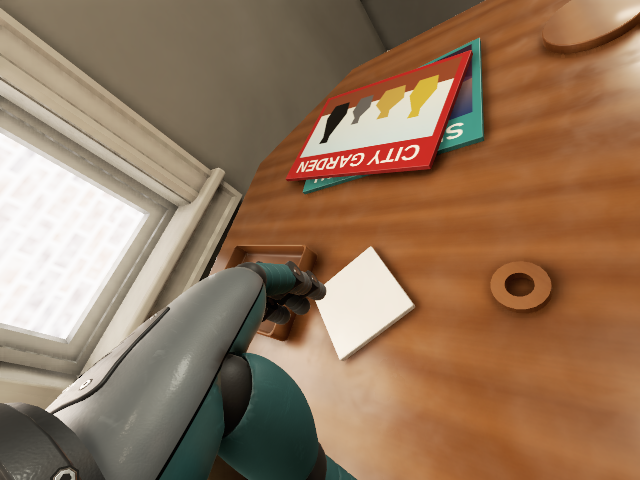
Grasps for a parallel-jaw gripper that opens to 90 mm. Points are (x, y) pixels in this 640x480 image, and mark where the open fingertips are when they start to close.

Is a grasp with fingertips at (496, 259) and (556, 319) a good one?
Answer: Yes

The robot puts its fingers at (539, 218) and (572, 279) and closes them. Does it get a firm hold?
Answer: No

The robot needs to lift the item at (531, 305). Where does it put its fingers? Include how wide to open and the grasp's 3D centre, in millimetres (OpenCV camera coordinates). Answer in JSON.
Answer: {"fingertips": [[481, 298], [564, 276]], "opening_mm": 65, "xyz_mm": [173, 42, 266]}

